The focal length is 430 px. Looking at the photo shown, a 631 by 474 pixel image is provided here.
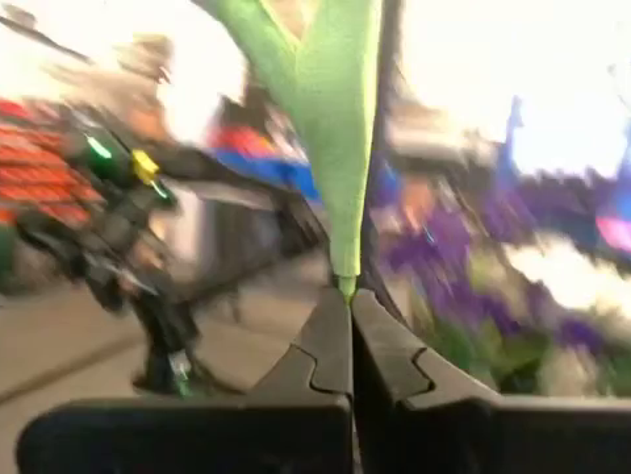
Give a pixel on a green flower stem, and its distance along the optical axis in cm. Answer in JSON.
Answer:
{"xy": [343, 157], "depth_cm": 10.3}

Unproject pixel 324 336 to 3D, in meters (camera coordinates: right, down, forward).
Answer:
(0.002, 0.018, 0.077)

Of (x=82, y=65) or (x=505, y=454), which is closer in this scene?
(x=505, y=454)

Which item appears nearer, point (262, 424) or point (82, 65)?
point (262, 424)

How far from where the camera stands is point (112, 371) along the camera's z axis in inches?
86.51

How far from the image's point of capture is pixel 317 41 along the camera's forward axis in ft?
0.317

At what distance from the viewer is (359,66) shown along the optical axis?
97 millimetres

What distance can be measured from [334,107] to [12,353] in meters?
2.765

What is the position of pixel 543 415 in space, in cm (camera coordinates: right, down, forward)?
(1.9, 1.5, 3.5)

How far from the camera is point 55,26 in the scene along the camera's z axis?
340.8cm

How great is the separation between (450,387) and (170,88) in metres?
4.051

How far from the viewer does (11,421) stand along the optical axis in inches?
68.01

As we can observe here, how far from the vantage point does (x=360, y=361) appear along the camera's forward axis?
8.3 cm

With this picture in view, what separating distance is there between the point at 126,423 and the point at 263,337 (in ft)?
8.619

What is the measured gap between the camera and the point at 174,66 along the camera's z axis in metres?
3.658

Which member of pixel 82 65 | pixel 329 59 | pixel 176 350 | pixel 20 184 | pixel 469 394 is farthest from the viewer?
pixel 82 65

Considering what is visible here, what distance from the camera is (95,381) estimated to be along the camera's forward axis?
2097mm
